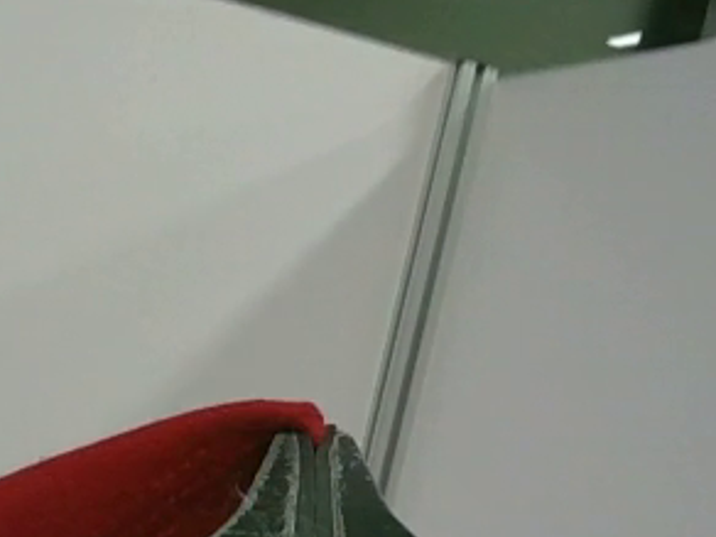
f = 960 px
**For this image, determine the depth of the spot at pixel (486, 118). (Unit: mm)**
859

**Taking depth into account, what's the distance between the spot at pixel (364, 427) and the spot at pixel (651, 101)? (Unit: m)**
0.366

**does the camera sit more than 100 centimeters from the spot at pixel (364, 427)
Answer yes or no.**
no

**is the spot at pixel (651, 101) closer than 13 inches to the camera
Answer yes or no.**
no

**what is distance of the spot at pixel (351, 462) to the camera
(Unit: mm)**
129

